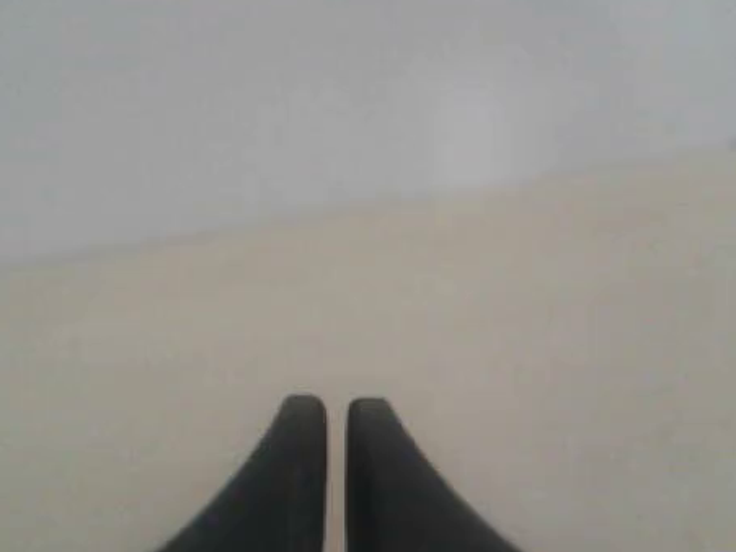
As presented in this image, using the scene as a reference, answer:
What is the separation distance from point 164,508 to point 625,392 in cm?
26.1

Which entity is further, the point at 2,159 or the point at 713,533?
the point at 2,159

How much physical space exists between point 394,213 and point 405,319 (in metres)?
0.164

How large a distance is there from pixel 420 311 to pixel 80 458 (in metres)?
0.241

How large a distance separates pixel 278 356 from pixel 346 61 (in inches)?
9.52

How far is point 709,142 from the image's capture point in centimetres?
69.7

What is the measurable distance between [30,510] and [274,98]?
349 millimetres

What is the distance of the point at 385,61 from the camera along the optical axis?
628 mm

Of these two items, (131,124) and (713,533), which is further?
(131,124)

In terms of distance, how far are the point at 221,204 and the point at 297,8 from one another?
0.171 meters

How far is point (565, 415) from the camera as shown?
44.8cm

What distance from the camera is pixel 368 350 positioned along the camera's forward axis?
20.91 inches

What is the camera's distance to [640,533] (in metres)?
0.369

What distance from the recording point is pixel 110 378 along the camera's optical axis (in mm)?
542

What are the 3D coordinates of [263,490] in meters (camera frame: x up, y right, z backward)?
(-0.023, -0.011, -0.087)

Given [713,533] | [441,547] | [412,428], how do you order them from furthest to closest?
[412,428] → [713,533] → [441,547]

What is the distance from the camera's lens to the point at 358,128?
2.138ft

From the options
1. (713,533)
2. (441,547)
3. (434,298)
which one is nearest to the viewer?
(441,547)

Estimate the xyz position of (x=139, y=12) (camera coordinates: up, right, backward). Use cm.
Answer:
(19.4, -16.8, -58.7)

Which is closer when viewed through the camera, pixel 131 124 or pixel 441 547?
pixel 441 547

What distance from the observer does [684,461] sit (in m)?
0.406

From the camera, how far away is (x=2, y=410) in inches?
20.60

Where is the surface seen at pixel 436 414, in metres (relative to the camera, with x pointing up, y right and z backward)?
(-0.079, 0.039, -0.462)
